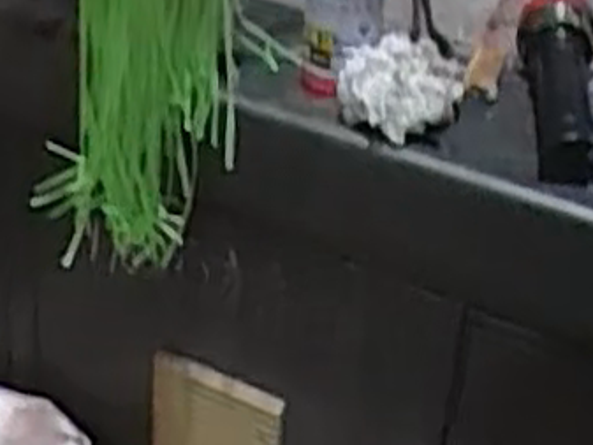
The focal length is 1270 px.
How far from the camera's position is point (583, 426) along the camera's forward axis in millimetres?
1056

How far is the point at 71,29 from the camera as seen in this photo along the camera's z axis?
113.1cm

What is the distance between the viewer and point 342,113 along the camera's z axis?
997mm

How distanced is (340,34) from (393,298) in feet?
0.777

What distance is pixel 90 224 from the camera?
3.671 ft

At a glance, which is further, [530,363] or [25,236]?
[25,236]

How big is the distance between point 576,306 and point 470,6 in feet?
1.257

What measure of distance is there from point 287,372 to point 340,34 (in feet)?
1.233

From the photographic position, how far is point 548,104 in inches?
39.85

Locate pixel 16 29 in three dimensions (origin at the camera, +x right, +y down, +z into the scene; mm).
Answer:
(-259, -179, 1170)

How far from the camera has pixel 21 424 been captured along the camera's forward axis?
1.393m

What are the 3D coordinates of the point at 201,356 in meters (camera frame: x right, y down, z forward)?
(-0.095, 0.133, 1.271)

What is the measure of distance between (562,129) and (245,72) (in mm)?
313

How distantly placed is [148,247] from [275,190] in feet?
0.428

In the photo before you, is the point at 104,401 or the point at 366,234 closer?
the point at 366,234

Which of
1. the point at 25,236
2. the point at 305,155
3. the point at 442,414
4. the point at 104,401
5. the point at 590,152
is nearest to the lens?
the point at 590,152

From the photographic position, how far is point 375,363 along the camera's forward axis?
1.148m

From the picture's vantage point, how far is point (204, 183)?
109.6 cm

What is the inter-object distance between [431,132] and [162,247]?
26.7cm

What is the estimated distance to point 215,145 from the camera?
1.068 m

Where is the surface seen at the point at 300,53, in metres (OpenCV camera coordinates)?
(0.003, -0.142, 1.056)

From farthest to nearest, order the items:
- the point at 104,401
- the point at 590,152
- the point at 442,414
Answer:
the point at 104,401, the point at 442,414, the point at 590,152

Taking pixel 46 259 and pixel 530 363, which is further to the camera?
pixel 46 259
